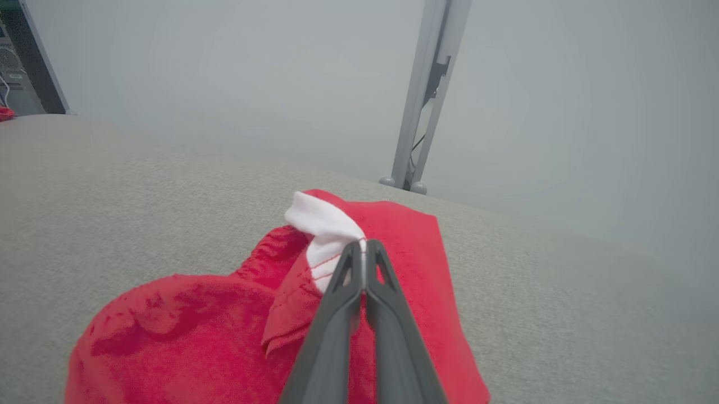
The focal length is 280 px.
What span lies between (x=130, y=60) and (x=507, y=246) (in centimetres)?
90.3

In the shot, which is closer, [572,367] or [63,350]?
[63,350]

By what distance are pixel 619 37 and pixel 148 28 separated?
2.998 ft

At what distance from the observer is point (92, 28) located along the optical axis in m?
0.625

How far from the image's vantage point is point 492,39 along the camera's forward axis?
1.542 feet

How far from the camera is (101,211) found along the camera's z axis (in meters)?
0.238

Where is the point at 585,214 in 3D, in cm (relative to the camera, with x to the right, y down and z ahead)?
(48.9, -2.1, 58.6)

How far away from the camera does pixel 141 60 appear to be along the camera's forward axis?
64.6cm

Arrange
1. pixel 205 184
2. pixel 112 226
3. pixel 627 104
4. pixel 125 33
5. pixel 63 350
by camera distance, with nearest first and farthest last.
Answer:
pixel 63 350 < pixel 112 226 < pixel 205 184 < pixel 627 104 < pixel 125 33

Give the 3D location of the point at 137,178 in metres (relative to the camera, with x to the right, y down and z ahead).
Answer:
(-0.234, -0.049, 0.289)

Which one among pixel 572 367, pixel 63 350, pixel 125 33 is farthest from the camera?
pixel 125 33

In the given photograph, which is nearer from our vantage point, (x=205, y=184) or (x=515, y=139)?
(x=205, y=184)

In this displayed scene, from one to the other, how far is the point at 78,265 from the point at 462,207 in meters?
0.369

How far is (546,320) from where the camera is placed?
0.682ft

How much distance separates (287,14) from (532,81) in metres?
0.472

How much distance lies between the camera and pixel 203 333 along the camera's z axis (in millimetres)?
139

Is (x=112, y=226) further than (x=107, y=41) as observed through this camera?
No

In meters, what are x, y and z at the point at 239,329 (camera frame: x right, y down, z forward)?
(-0.060, 0.053, 0.139)

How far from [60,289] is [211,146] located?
0.886 ft

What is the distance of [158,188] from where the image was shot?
27.8 centimetres

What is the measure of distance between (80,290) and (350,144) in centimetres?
54.4

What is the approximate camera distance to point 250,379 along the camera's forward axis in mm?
129

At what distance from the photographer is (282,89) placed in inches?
23.90
